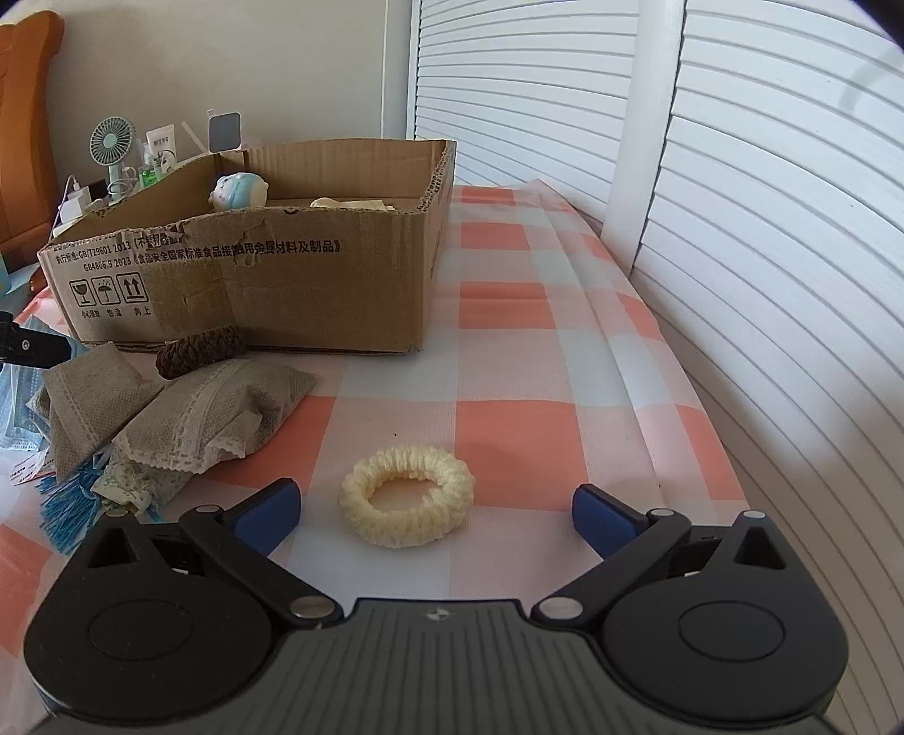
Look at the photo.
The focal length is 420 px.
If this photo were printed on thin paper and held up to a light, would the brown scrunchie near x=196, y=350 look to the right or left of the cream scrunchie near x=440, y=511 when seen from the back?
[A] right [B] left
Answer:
A
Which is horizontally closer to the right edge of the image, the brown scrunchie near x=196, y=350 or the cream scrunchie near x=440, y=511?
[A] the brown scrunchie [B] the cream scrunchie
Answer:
B
